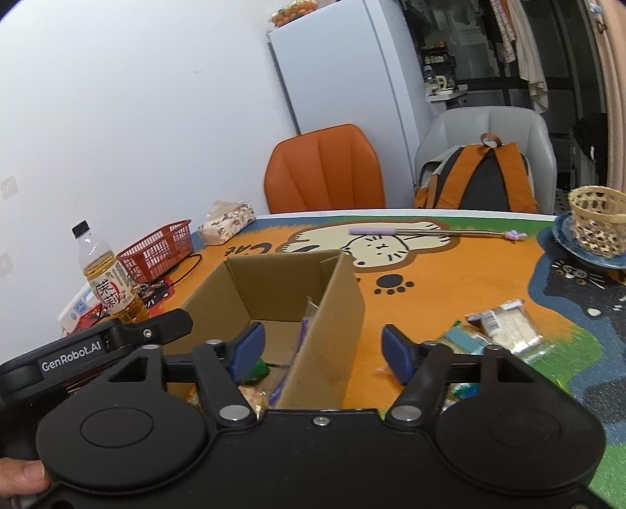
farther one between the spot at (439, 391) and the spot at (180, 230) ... the spot at (180, 230)
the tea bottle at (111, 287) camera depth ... 37.3 cm
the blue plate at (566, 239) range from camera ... 29.0 cm
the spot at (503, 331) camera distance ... 22.5 cm
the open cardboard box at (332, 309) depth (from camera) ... 23.4 cm
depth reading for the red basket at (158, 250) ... 63.4 cm
